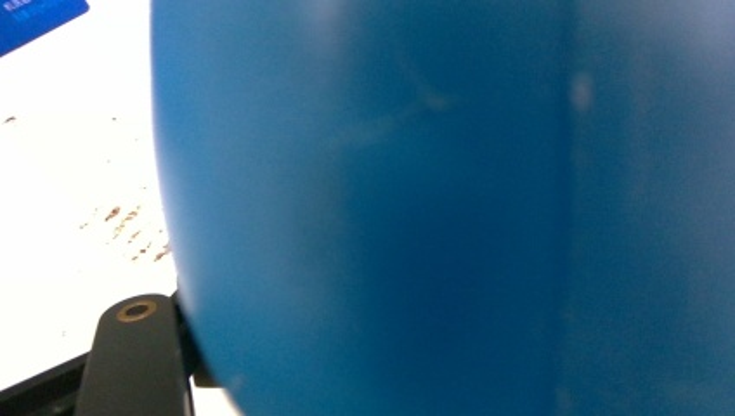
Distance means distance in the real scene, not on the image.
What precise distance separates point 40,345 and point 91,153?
0.409 feet

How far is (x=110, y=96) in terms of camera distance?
0.907ft

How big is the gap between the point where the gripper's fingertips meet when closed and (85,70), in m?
0.318

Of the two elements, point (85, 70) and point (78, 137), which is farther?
point (85, 70)

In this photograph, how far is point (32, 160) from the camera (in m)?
0.242

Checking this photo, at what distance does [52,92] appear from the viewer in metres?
0.281

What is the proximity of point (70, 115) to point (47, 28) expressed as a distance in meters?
0.136

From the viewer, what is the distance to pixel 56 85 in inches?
11.28

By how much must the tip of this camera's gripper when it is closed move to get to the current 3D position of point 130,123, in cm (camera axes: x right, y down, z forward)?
(-17.1, -6.4, 14.5)

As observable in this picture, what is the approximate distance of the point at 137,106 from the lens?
26.8 cm

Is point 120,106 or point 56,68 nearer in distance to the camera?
point 120,106

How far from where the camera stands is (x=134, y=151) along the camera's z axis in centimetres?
24.2

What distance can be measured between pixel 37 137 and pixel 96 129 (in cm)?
3.9

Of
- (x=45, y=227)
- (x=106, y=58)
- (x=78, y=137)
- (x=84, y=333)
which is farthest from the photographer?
(x=106, y=58)

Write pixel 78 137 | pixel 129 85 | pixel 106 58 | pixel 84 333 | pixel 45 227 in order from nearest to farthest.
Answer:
pixel 84 333, pixel 45 227, pixel 78 137, pixel 129 85, pixel 106 58

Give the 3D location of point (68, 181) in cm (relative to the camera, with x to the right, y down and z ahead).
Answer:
(-18.4, -1.6, 23.0)

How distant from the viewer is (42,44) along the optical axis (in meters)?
0.321

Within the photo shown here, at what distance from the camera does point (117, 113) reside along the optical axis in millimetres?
264

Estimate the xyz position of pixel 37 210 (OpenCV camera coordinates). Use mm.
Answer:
(-192, 2, 218)

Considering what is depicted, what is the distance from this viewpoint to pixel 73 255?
0.656 feet

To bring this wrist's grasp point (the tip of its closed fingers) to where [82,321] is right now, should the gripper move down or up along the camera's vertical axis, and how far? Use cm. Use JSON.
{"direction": "down", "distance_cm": 4.8}

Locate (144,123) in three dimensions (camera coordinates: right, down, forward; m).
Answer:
(-0.152, -0.057, 0.257)

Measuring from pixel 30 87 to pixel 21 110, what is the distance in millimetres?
27

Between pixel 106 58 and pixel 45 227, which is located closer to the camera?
pixel 45 227

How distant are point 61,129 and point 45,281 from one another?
12.2 centimetres

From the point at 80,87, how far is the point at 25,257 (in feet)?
0.486
